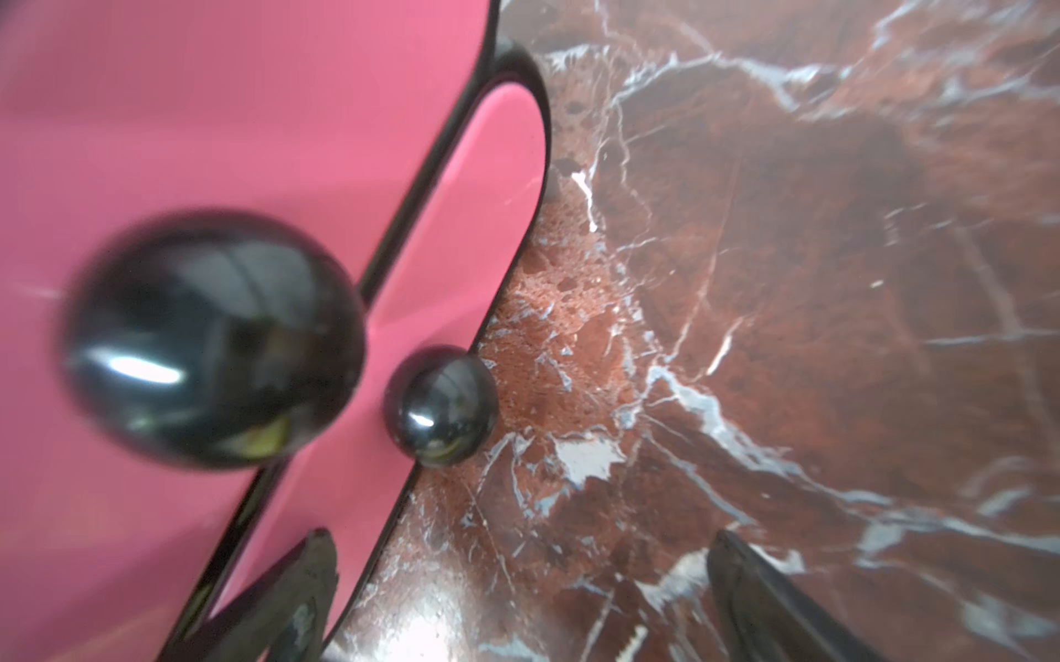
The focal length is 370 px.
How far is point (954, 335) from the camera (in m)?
0.10
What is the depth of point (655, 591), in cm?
10.6
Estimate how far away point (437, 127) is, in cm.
8.0
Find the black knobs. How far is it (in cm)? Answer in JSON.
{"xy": [442, 404], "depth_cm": 9.3}
